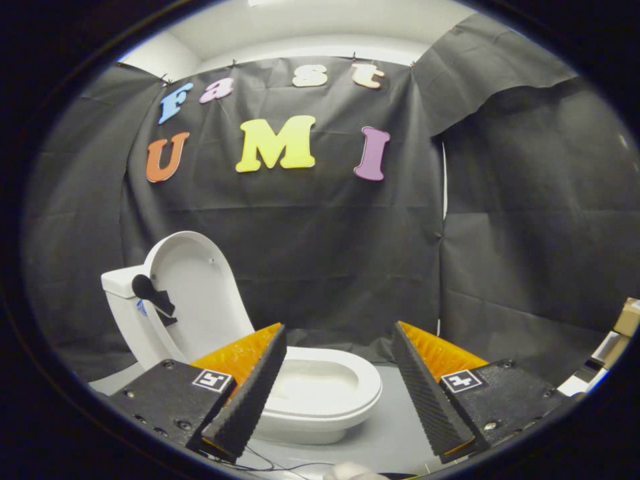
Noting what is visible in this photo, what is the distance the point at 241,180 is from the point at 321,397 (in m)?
1.05

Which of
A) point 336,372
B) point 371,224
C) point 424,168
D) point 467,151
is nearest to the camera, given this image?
point 336,372

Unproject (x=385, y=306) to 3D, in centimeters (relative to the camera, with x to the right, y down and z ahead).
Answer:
(34.5, 40.9, 106.2)

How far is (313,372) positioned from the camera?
1.625 ft

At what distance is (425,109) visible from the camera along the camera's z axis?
0.79 m

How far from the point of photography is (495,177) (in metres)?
0.54

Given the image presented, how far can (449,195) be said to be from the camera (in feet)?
2.63

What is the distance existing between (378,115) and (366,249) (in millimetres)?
811

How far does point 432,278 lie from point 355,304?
43.9cm

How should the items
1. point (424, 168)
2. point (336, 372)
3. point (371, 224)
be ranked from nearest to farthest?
point (336, 372) < point (424, 168) < point (371, 224)

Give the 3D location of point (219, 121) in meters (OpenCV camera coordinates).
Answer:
(-0.578, -0.738, 0.903)

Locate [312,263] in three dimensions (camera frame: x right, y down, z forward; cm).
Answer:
(-3.9, 13.0, 106.4)

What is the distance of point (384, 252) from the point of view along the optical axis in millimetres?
1030

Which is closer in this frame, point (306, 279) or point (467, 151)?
point (467, 151)

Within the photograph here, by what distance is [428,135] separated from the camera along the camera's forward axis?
81.2 centimetres

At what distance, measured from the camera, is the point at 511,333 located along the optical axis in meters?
0.44

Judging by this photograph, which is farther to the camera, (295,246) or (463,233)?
(295,246)

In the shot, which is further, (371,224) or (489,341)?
(371,224)

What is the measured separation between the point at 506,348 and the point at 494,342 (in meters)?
0.07

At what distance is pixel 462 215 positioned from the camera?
732mm

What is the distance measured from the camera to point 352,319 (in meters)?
1.11

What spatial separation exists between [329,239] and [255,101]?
980 mm

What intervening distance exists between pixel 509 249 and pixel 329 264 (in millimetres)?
812
